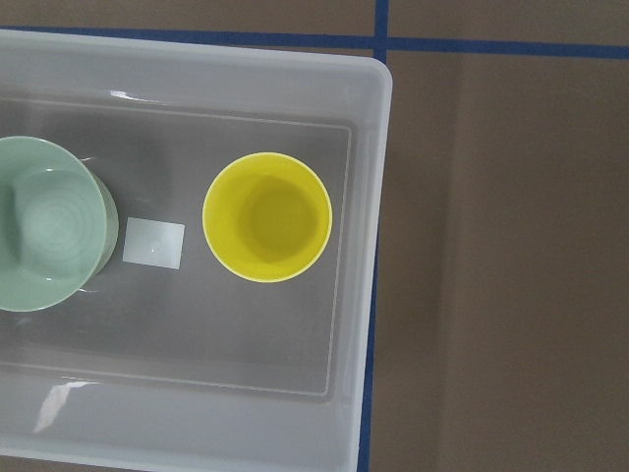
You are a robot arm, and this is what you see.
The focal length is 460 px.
> Calculate the distance from the upright yellow cup at pixel (268, 216) to the pale green cup at pixel (38, 237). [cm] Use a full sentence.
In the real scene, the upright yellow cup at pixel (268, 216) and the pale green cup at pixel (38, 237) are separated by 18.0cm, point to point.
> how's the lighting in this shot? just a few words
a bit dim, with some soft glare
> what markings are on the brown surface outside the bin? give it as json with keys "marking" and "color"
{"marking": "straight crossing lines", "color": "blue"}
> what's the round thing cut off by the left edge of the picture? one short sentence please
it's a pale green bowl or cup seen from above.
